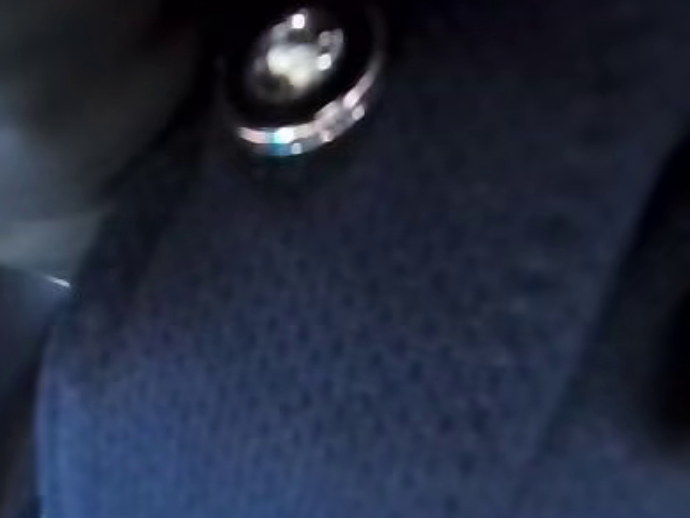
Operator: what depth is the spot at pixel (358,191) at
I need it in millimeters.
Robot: 64 mm
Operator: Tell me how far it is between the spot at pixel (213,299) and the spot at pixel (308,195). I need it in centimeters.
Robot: 1.6 cm
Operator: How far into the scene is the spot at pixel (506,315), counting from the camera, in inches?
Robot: 2.7 in
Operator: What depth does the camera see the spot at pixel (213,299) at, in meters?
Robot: 0.059 m
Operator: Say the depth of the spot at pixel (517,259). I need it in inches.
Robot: 2.8 in
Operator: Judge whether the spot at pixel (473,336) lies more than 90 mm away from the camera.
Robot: nope
